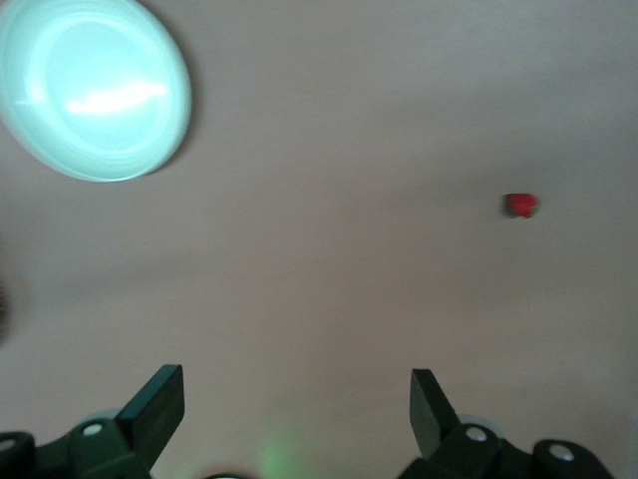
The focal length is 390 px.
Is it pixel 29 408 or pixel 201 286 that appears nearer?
pixel 201 286

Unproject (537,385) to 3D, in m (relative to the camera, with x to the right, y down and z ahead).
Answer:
(0.345, 0.227, 0.612)

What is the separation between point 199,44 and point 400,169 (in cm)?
27.0

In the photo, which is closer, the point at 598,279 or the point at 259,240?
the point at 259,240

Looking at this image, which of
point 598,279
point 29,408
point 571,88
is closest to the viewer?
point 571,88

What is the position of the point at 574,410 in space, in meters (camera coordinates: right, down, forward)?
(0.419, 0.276, 0.635)

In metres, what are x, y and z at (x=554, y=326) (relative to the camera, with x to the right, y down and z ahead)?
(0.348, 0.124, 0.574)

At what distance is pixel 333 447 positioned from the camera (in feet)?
2.101

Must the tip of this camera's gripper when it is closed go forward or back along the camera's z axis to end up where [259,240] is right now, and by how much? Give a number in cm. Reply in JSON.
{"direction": "forward", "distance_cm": 34.2}

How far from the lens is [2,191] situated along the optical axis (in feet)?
1.545

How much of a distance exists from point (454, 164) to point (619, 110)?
20.8 cm

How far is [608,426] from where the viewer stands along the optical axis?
651 mm

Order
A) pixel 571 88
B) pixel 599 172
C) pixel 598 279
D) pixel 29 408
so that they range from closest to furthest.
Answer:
pixel 571 88 < pixel 599 172 < pixel 598 279 < pixel 29 408

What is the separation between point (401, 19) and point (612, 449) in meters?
0.778

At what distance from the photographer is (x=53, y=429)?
60.5 cm

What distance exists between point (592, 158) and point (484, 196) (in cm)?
14.2

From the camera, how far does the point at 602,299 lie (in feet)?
1.841

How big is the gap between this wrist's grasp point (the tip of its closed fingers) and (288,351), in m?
0.419

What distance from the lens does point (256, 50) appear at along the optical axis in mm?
427

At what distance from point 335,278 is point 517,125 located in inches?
11.79

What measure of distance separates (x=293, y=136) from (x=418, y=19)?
0.615ft

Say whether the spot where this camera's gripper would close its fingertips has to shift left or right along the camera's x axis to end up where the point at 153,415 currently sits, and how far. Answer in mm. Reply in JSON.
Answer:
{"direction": "left", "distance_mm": 44}

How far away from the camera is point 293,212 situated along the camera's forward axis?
0.494 metres

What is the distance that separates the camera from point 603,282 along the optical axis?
552mm

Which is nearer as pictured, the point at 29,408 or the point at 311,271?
the point at 311,271

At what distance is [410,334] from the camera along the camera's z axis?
0.568 meters

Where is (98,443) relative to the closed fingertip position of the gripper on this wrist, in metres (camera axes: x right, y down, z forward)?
(-0.048, -0.010, -0.065)
